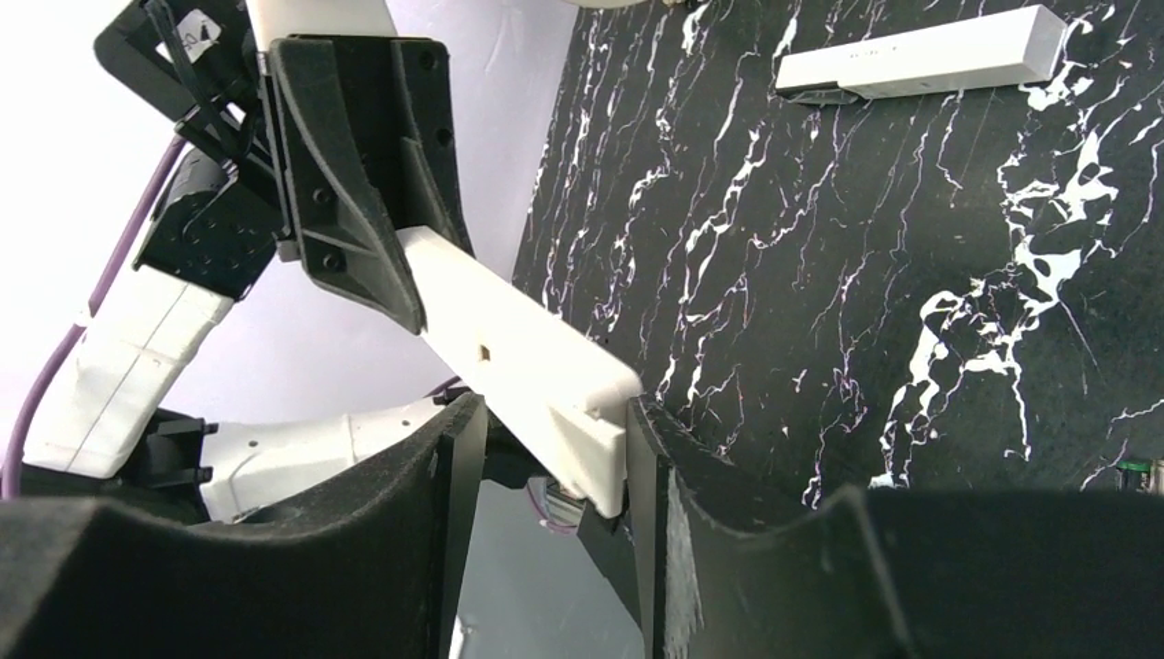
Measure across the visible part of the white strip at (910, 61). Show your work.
True span ≈ 14.9 cm
Edges: (776, 81), (1062, 40)
Apparent span = √((1062 - 776)² + (81 - 40)²) = 289 px
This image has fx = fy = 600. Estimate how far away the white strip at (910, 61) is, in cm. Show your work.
Depth = focal length × true span / apparent span = 600 × 14.9 / 289 = 30.9 cm
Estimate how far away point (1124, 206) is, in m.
0.248
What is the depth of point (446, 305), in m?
0.203
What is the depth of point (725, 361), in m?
0.447
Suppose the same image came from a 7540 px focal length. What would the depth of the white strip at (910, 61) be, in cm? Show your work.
Depth = focal length × true span / apparent span = 7540 × 14.9 / 289 = 388.7 cm
